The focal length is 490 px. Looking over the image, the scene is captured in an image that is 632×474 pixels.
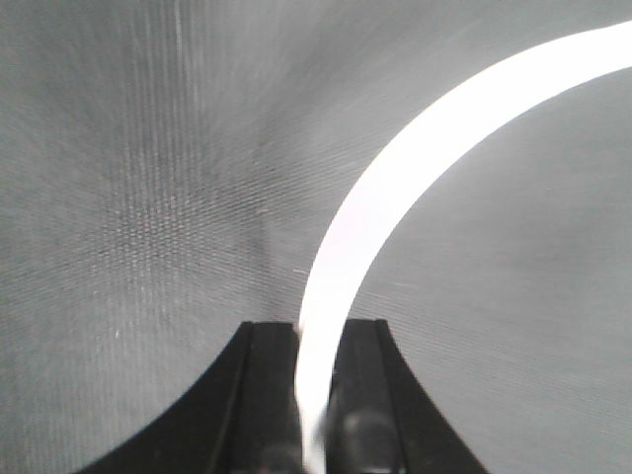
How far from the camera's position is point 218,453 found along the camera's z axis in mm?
70

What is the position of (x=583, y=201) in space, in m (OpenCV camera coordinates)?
(0.105, -0.005, 0.186)

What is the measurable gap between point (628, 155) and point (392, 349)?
0.142 meters

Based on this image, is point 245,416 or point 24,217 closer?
point 245,416

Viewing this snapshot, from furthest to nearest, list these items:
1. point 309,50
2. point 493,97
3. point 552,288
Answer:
1. point 552,288
2. point 309,50
3. point 493,97

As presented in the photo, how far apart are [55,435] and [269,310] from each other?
3.82 inches

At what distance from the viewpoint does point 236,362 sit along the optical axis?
0.095m

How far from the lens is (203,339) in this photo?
0.617 ft

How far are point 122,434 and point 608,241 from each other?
0.667 feet

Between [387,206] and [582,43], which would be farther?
[582,43]

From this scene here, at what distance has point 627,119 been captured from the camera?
0.592 feet

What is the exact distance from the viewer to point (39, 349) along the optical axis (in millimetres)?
186

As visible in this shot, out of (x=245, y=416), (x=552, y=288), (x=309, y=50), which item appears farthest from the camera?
(x=552, y=288)

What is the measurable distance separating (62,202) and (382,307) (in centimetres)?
12.4

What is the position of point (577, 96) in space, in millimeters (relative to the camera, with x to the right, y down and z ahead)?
(98, -43, 177)

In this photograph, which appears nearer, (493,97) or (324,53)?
(493,97)

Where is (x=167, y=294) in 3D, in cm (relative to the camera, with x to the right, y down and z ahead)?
(-5.2, 3.0, 18.5)

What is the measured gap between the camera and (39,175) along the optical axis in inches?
6.90

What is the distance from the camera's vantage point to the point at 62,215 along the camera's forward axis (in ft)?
0.584

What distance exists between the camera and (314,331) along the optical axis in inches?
3.81

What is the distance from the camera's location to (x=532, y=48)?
0.566ft

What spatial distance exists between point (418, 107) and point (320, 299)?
102 mm

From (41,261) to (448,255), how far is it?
15.1 cm
